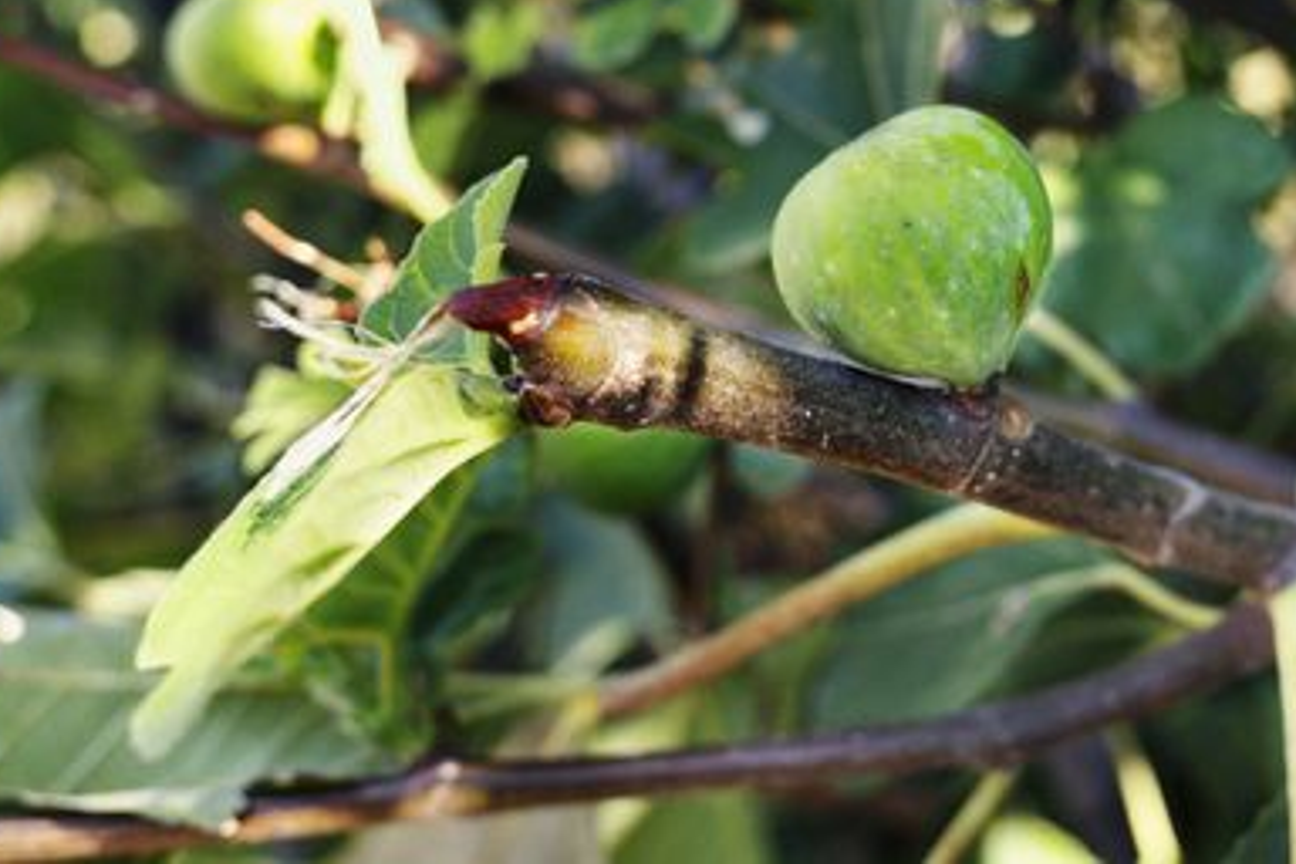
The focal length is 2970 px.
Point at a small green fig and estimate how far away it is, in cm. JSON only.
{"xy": [919, 244], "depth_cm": 32.5}
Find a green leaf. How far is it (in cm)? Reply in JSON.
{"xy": [345, 497], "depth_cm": 30.1}
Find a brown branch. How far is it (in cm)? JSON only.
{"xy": [572, 258], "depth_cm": 49.5}
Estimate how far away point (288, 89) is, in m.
0.462
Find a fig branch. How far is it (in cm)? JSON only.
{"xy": [858, 423], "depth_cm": 31.4}
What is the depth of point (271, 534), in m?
0.299
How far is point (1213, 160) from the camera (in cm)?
54.8
